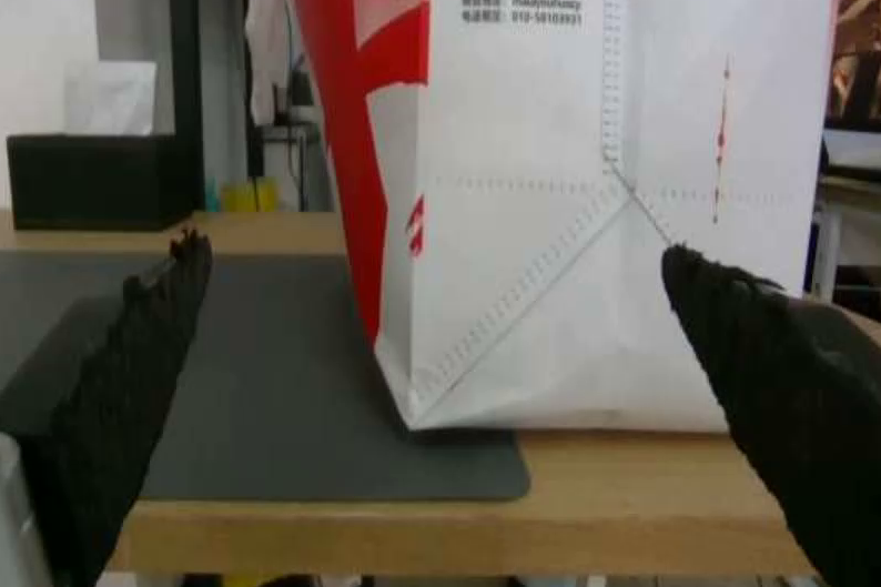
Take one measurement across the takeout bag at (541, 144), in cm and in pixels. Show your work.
Real span ≈ 26.0 cm
Opposite edges: (327, 144), (820, 144)
Span in the image = 820 - 327 = 493 px
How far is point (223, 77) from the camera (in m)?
1.20
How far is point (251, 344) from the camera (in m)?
0.39
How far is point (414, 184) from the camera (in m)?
0.26
